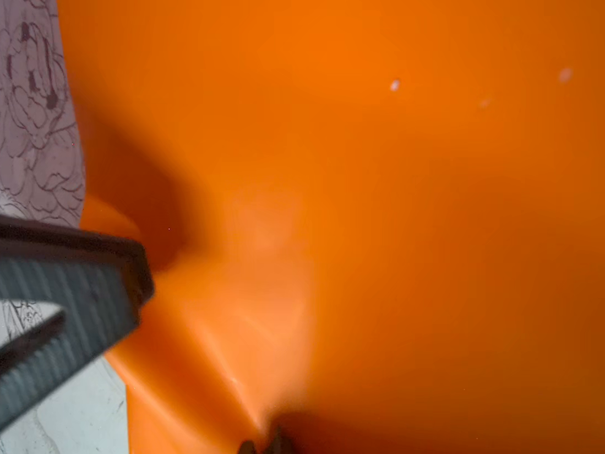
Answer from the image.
> Depth estimate for point [199, 60], please. Roughly is fine.
around 0.07 m
> How far from the camera would you say point [258, 333] is? Roughly is fine.
around 0.09 m
> Distance of point [352, 356] from camera < 0.2 m?
yes
> Measure point [495, 184] to point [258, 333], straight line. Roughly is fine.
around 0.06 m
> How far would I have to move to get from point [480, 408] to point [199, 60] in a straight line? Roughly is fine.
around 0.08 m
> How far does point [495, 184] lie from the point of view of this shot? Roughly is fine.
around 0.06 m
> Can you measure point [352, 356] to point [25, 251]? Roughly is fine.
around 0.07 m
